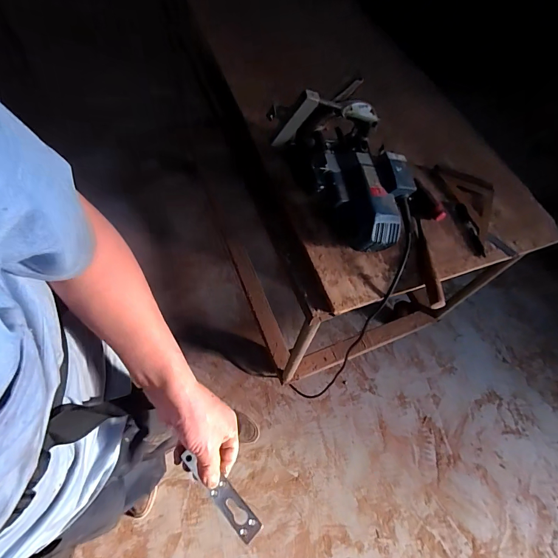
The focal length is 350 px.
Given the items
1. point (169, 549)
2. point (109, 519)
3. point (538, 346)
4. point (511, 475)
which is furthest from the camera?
point (538, 346)

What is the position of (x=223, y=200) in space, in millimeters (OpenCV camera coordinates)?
(-265, -372, 1665)

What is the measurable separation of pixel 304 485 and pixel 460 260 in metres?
0.862

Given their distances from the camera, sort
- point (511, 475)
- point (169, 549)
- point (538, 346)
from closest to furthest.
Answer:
point (169, 549) → point (511, 475) → point (538, 346)

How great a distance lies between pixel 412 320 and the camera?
4.066 ft

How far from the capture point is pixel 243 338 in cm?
135.4

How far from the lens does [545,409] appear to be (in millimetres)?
1274

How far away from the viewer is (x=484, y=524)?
3.611 feet

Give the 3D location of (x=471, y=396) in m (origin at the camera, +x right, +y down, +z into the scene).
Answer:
(0.715, 0.437, 1.299)

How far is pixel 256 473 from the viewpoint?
1.140m

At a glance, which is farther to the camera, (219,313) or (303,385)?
(219,313)

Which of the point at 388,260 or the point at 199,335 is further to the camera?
the point at 199,335

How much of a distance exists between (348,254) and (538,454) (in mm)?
1125

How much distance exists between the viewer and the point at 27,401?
238 millimetres

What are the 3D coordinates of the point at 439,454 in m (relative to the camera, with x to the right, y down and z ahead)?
(0.548, 0.602, 1.194)

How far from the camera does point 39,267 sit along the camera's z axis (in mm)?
266

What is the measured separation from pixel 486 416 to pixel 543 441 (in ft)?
0.644

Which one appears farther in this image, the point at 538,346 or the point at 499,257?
the point at 538,346

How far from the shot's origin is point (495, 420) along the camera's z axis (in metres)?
1.256

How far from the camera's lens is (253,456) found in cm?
116.5

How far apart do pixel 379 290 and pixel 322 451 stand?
74.4cm

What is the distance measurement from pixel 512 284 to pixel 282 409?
1.116 metres

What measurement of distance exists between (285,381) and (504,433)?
82.1 cm
